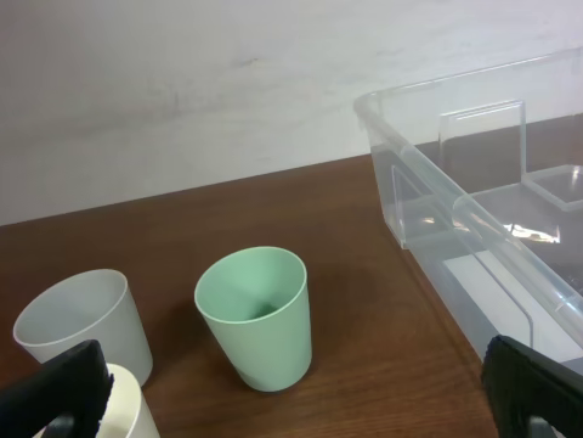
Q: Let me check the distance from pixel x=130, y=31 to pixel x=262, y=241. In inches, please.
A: 13.1 in
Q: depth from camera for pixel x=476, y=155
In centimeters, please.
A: 43.6 cm
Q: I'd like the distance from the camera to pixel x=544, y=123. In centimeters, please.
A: 42.5 cm
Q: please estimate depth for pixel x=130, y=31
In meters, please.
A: 0.522 m
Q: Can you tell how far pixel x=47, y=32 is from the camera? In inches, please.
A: 20.5 in
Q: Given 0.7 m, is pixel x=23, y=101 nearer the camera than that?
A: yes
